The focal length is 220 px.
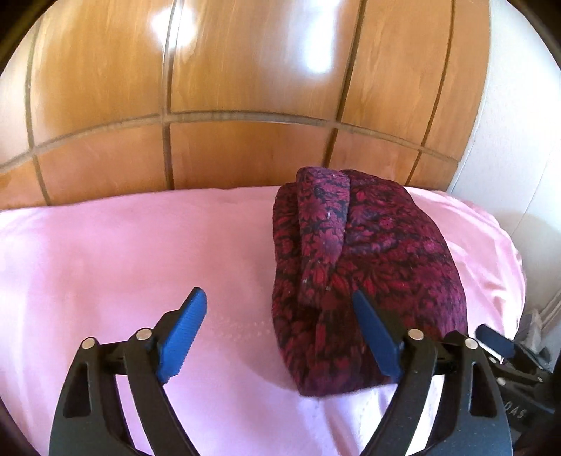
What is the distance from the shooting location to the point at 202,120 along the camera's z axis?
360mm

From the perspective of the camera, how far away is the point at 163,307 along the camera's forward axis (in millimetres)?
204

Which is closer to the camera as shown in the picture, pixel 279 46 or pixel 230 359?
pixel 230 359

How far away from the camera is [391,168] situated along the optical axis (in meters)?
0.668

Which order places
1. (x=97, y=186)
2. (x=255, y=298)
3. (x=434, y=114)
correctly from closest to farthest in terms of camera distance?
(x=255, y=298) → (x=97, y=186) → (x=434, y=114)

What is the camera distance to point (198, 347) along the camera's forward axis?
0.179m

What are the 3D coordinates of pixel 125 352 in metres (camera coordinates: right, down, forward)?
(-0.056, 0.044, 0.054)

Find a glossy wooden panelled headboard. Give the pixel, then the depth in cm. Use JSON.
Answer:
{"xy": [245, 88], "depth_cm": 35.2}

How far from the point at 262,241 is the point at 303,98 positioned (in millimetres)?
339

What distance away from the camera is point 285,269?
0.552 ft

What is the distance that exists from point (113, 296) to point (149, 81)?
361 millimetres

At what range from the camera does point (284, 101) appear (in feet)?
1.330

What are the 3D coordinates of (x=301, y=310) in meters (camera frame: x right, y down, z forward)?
(0.015, 0.053, 0.138)

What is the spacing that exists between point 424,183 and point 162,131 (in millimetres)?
1005

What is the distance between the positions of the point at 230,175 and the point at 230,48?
0.907 ft

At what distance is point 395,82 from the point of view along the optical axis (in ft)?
1.515

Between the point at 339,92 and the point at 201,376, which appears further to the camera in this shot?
the point at 339,92

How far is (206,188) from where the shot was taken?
1.491ft
